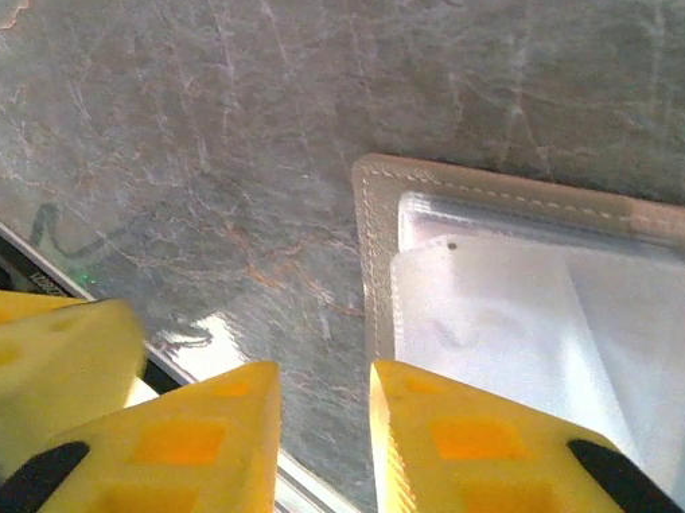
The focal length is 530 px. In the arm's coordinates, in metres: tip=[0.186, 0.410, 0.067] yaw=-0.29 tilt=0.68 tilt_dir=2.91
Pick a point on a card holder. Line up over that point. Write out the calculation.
Card holder: pixel (378, 257)
Spot straight below the gripper: (439, 268)
Error right in the image ≈ -0.019 m
Error up in the image ≈ -0.008 m (as if seen from straight overhead; perspective puts the point's pixel above the landing spot)
Image right, in the arm's axes = (cos(yaw), sin(yaw)) = (cos(-0.29), sin(-0.29)) = (0.958, -0.286)
Image up, in the arm's axes = (-sin(yaw), cos(yaw)) = (0.286, 0.958)
Move = error right * image right + error up * image up = -0.019 * (0.958, -0.286) + (-0.008) * (0.286, 0.958) = (-0.020, -0.002) m
New position = tip + move = (0.186, 0.410) + (-0.020, -0.002) = (0.166, 0.408) m
Distance to move = sqrt((-0.020)^2 + (-0.002)^2) = 0.02010 m
Lined up before moving (within 0.02 m)? 0.02010 >= 0.02, so no
